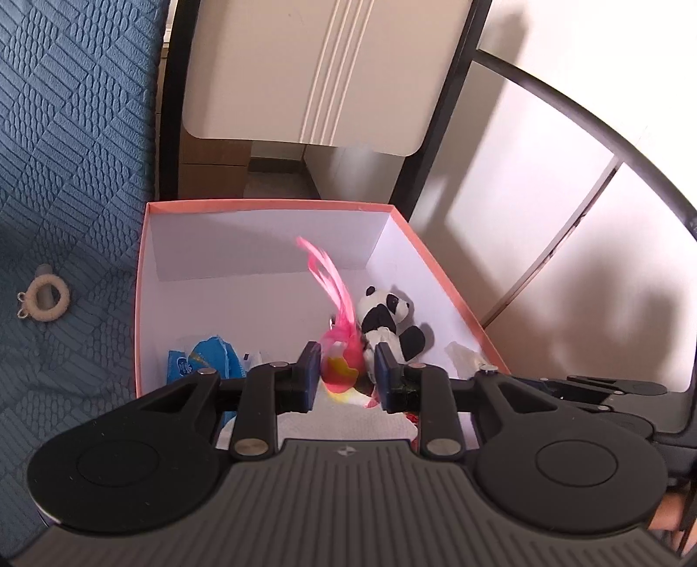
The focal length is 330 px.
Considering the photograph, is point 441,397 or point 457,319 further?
point 457,319

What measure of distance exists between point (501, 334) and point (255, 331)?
1.078 ft

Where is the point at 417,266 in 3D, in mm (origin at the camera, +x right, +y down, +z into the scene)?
(83, -11, 398)

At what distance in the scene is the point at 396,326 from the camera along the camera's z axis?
0.423m

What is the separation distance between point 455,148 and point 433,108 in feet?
0.528

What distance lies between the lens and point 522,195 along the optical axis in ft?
1.292

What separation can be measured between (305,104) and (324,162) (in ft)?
2.882

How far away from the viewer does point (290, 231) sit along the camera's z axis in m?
0.391

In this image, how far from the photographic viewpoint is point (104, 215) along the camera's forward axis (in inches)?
11.34

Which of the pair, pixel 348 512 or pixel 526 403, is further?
pixel 526 403

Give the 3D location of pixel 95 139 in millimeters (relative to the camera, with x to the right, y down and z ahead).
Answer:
(-262, -139, 238)

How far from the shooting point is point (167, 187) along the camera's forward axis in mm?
303

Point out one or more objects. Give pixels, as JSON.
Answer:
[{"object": "blue mat", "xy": [73, 144]}]

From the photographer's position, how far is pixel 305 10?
23.2cm

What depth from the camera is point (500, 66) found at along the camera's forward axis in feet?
1.363

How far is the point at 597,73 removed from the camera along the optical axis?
26.4 centimetres

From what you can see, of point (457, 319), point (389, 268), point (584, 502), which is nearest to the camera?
point (584, 502)

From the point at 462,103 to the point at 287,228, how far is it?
388 mm
